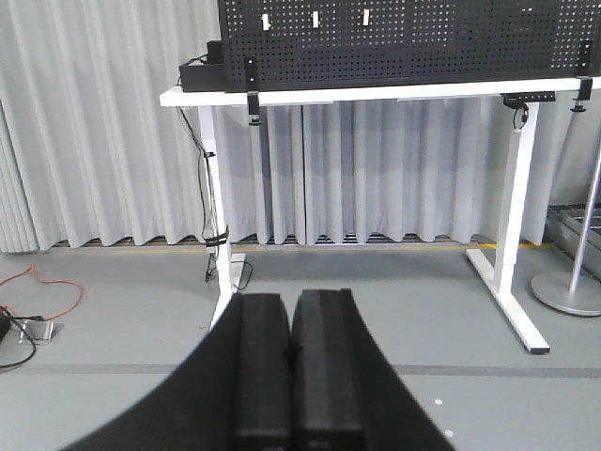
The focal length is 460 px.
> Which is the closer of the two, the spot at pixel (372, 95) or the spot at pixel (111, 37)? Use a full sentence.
Between the spot at pixel (372, 95) and the spot at pixel (111, 37), the one that comes first in depth is the spot at pixel (372, 95).
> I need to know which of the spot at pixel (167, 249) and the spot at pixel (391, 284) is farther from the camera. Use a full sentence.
Between the spot at pixel (167, 249) and the spot at pixel (391, 284), the object deeper in the scene is the spot at pixel (167, 249).
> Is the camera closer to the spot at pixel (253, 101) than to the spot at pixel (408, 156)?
yes
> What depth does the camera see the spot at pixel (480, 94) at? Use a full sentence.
The z-distance from the camera to the spot at pixel (480, 94) is 4.0 feet.
